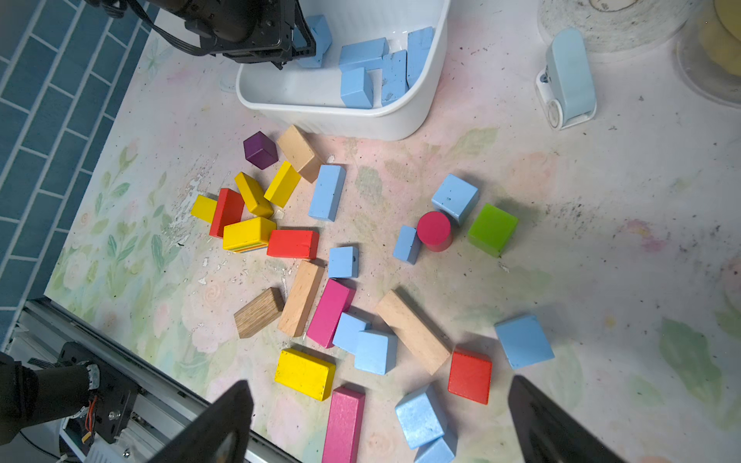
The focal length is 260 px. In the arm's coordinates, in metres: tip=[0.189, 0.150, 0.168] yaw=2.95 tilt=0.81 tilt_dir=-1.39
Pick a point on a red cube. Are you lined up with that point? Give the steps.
Red cube: at (469, 381)
Where the gripper would land if it went straight down: (435, 349)
Gap right in the image ≈ 0.027 m
Gap up in the image ≈ -0.019 m
Image right, in the arm's axes = (cos(yaw), sin(yaw)) = (cos(2.95), sin(2.95)) = (-0.982, 0.190)
Image up, in the arm's axes = (-sin(yaw), cos(yaw)) = (-0.190, -0.982)
Move = gap right · image right + gap up · image up = 0.027 · (-0.982, 0.190) + (-0.019) · (-0.190, -0.982) = (-0.023, 0.024) m
Target = tip + move = (0.189, 0.150) + (-0.023, 0.024) = (0.166, 0.174) m
Length of the move = √((-0.023)² + 0.024²) = 0.033 m
Lined up (within 0.02 m)? 0.033 ≥ 0.02, so no
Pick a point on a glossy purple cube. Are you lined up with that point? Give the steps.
Glossy purple cube: at (261, 151)
Where the gripper would land if it went straight down: (435, 349)
Gap right in the image ≈ -0.207 m
Gap up in the image ≈ 0.218 m
Image right, in the arm's axes = (cos(yaw), sin(yaw)) = (cos(2.95), sin(2.95)) = (-0.982, 0.190)
Image up, in the arm's axes = (-sin(yaw), cos(yaw)) = (-0.190, -0.982)
Move = gap right · image right + gap up · image up = -0.207 · (-0.982, 0.190) + 0.218 · (-0.190, -0.982) = (0.162, -0.253) m
Target = tip + move = (0.189, 0.150) + (0.162, -0.253) = (0.351, -0.103) m
Length of the move = √(0.162² + (-0.253)²) = 0.300 m
Lined up (within 0.02 m)? 0.300 ≥ 0.02, so no
